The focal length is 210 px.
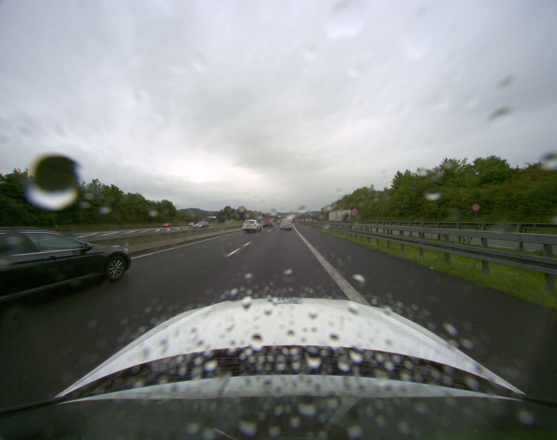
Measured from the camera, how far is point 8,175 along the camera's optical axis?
33922mm

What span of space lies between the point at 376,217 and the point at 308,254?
4961 cm

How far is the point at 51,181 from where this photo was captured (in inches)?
1562

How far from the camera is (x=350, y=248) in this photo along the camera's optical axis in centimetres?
1074

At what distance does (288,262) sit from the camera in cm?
744

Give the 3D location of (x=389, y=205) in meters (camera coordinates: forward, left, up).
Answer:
(44.82, -23.10, 2.75)

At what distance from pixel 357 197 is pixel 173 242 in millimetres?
70131

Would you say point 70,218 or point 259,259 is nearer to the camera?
point 259,259

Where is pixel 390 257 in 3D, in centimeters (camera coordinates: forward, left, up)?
(817, -426, -151)

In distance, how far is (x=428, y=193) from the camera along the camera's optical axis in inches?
1360

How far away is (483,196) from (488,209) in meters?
1.56

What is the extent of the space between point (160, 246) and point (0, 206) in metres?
39.2

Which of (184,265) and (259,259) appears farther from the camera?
(259,259)

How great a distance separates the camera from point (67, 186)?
42.0 metres

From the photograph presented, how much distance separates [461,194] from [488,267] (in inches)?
1050

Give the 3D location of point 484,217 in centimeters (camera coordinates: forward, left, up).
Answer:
(2363, -2289, 20)

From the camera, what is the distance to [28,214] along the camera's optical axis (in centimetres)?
3430

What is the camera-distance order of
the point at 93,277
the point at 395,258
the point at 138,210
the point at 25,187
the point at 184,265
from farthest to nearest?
the point at 138,210
the point at 25,187
the point at 395,258
the point at 184,265
the point at 93,277

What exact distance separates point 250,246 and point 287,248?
8.19 ft

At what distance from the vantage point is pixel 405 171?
49.6m

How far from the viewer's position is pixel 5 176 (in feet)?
111

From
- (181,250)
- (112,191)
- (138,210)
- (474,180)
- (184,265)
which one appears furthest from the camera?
(138,210)

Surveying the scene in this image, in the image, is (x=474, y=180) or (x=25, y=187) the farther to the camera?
(x=25, y=187)
